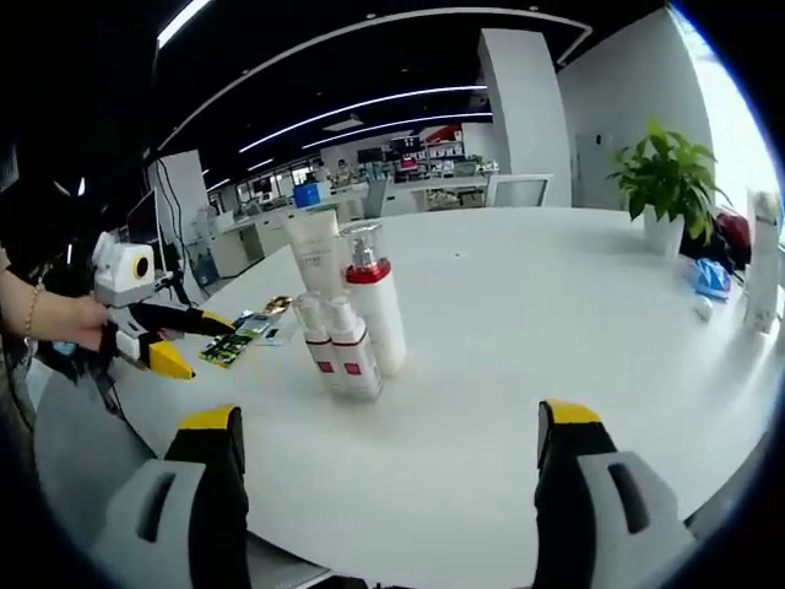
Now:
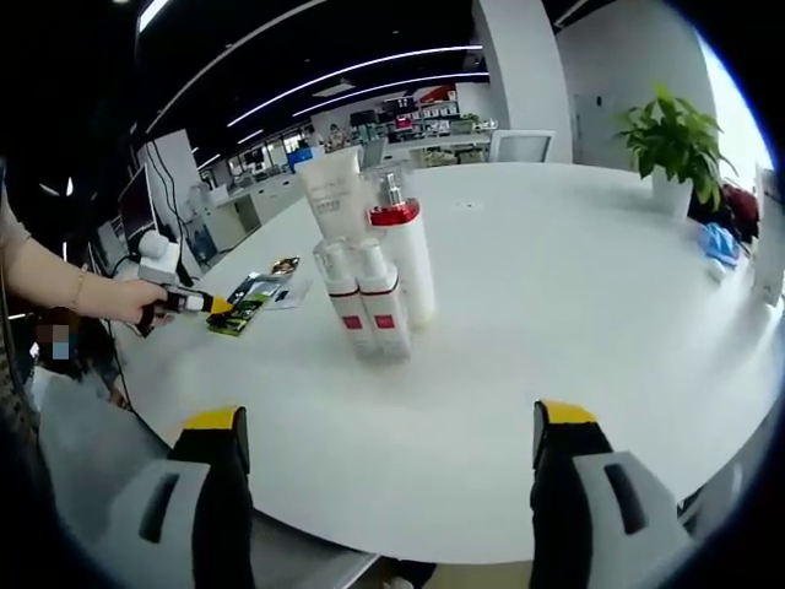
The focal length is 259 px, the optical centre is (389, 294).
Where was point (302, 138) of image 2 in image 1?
[310, 171]
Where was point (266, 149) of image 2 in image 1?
[275, 178]
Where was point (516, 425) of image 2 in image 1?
[467, 469]
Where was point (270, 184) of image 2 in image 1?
[275, 216]
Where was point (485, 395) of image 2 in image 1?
[441, 441]
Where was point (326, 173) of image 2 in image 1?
[309, 232]
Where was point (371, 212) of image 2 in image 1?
[345, 271]
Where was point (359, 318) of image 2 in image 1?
[331, 364]
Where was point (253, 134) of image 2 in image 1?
[263, 162]
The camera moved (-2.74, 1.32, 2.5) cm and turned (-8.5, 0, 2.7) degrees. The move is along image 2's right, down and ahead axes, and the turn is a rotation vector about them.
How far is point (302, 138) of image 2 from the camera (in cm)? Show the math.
In image 1: (310, 171)
Lens distortion: too large to triangulate
Depth by eye ~ 469.0 cm
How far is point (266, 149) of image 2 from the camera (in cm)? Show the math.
In image 1: (275, 178)
Lens distortion: too large to triangulate
Depth by eye ~ 450.8 cm
